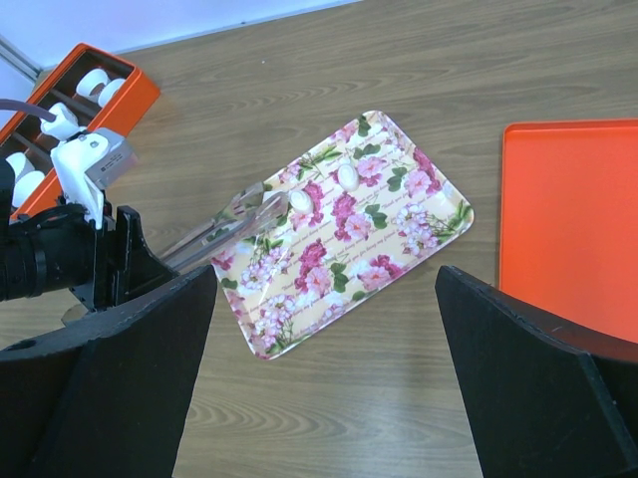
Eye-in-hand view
depth reading for pixel x=476, y=364 ... 0.114 m
pixel x=525, y=424 depth estimate ... 0.087 m
pixel x=544, y=149 distance from lens ... 0.441 m
